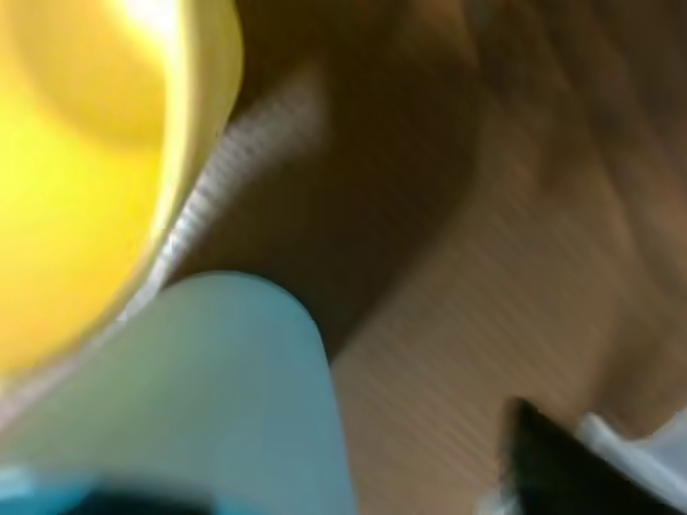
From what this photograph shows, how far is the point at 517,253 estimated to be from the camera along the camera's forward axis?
0.466ft

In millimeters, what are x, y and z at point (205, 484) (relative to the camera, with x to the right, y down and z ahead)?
(-20, 32, 66)

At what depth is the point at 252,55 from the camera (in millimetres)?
119

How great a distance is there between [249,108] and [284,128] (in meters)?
0.01

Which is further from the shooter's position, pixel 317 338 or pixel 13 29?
pixel 317 338

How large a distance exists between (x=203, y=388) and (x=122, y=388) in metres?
0.01

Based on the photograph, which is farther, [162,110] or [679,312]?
[679,312]

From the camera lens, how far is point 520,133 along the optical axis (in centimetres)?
12.8

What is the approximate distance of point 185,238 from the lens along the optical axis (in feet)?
0.45

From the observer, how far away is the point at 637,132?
129 millimetres

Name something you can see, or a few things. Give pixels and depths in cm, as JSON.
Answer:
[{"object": "cup", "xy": [196, 401], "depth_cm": 7.9}]

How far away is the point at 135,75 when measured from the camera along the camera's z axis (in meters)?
0.12

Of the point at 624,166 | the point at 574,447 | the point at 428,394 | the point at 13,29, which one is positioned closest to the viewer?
the point at 574,447

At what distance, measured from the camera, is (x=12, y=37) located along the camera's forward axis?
111 millimetres

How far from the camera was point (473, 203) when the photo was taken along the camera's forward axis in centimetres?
13.5

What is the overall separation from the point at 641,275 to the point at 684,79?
5.9cm

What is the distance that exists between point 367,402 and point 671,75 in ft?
0.44

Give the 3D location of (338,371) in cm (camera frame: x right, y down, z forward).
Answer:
(-0.2, 3.8, 15.6)
